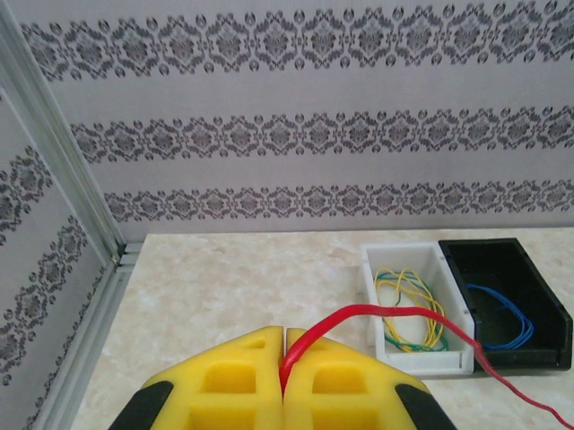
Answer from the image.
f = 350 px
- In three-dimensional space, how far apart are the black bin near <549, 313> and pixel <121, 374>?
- 58.0 centimeters
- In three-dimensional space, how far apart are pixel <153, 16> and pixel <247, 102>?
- 15.4 centimeters
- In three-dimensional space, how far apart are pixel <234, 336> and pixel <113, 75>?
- 40.2 centimeters
